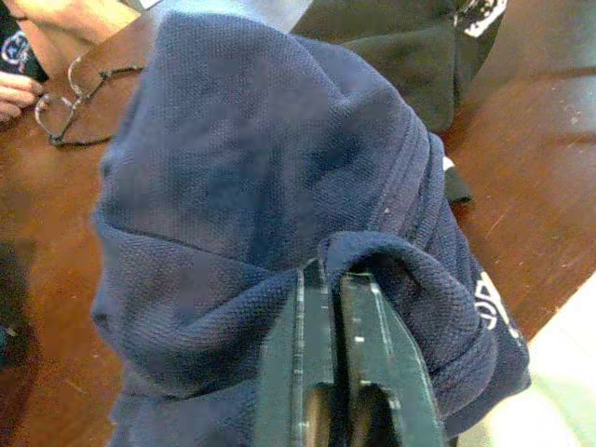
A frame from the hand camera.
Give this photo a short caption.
Gripper pinching a piece of fabric
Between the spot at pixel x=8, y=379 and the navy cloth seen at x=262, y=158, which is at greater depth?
spot at pixel x=8, y=379
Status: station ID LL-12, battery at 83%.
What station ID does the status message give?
The station ID is LL-12.
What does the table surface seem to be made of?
Polished wood
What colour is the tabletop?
The tabletop is a reddish brown.
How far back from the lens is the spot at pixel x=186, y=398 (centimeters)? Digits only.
10.5
